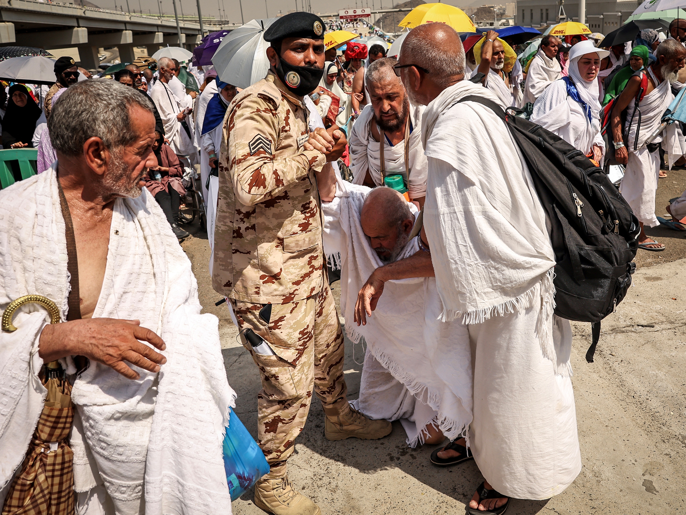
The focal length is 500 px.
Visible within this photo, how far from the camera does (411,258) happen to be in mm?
2385

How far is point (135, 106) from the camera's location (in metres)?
1.61

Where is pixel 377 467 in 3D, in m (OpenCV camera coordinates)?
(0.20, 1.19, 2.83)

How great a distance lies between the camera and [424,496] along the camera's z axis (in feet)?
8.54

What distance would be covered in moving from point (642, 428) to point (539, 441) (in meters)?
1.07

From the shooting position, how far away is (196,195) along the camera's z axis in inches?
292

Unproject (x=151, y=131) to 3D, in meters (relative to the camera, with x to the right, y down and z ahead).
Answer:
(-0.65, -0.43, 1.68)

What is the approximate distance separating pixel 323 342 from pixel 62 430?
138cm

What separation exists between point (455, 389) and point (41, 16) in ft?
151

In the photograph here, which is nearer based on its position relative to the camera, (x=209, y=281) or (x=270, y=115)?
(x=270, y=115)

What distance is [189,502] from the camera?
166cm

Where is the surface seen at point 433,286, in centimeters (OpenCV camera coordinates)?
(45, 14, 248)

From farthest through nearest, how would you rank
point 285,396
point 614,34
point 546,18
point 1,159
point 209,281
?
point 546,18, point 614,34, point 209,281, point 1,159, point 285,396

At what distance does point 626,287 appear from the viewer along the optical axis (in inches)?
82.4

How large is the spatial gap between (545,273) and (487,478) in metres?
1.08

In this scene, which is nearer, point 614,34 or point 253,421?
point 253,421

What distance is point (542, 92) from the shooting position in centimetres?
536

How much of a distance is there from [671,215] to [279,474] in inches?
238

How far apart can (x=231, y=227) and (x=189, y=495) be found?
3.72 ft

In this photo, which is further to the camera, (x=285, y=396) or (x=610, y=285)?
(x=285, y=396)

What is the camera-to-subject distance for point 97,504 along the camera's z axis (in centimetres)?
176

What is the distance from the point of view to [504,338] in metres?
2.19

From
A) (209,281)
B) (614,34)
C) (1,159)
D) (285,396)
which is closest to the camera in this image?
(285,396)
